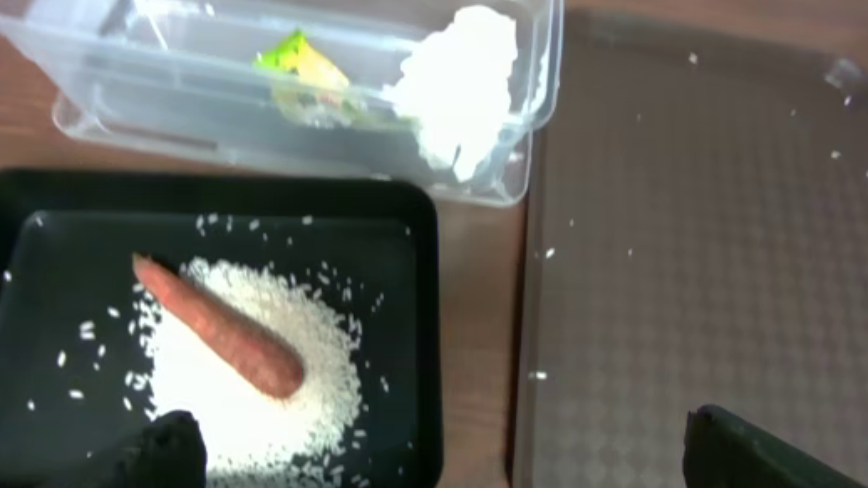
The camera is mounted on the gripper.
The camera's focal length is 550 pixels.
Should the jaws be shifted right to match up with the brown tray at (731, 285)?
(A) Yes
(B) No

A

Depth of the brown tray from the viewer?
(A) 58.9 cm
(B) 37.9 cm

B

